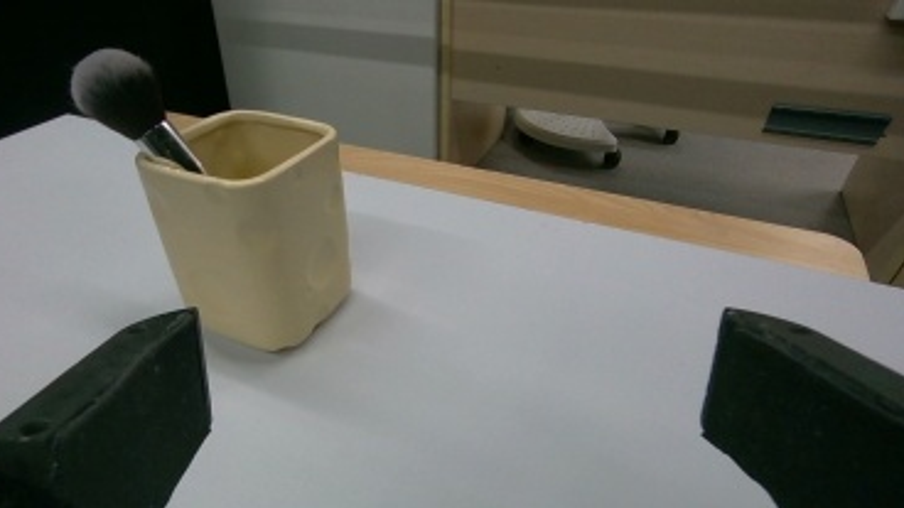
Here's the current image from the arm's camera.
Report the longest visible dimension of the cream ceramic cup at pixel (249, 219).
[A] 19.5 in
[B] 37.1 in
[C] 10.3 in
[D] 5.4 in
[D] 5.4 in
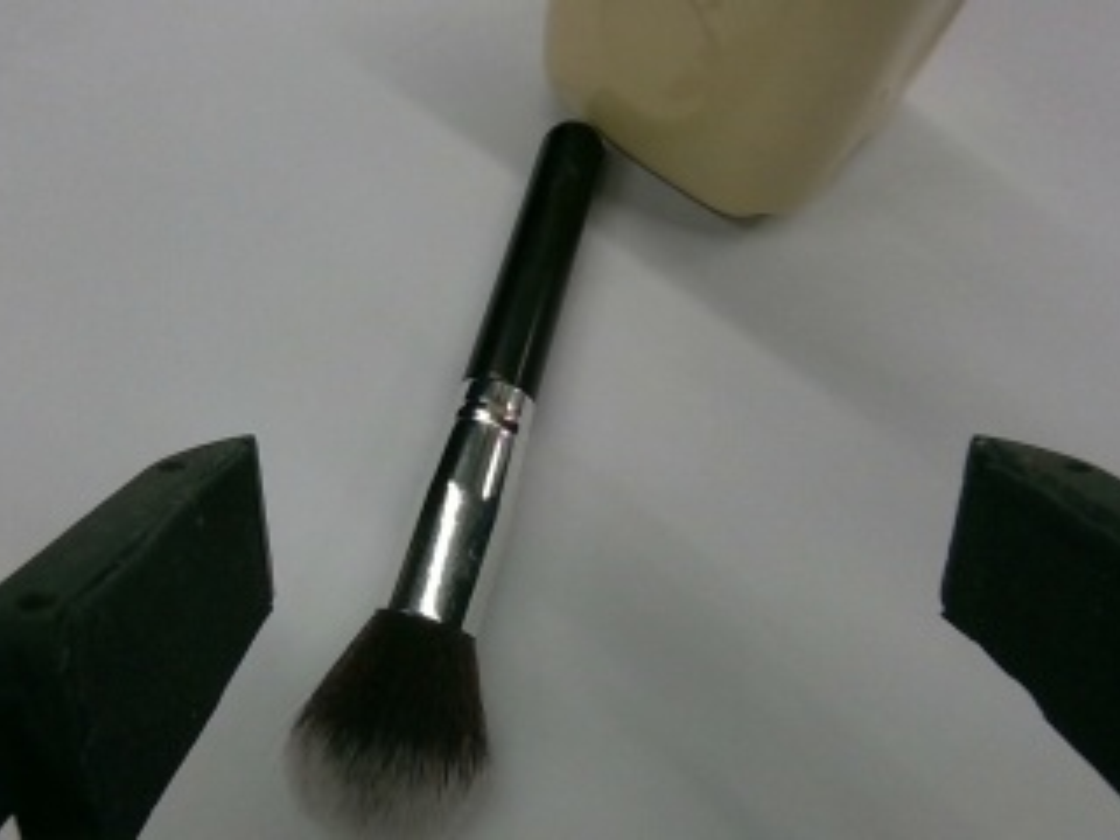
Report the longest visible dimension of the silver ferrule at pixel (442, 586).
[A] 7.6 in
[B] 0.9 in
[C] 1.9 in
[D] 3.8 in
[C] 1.9 in
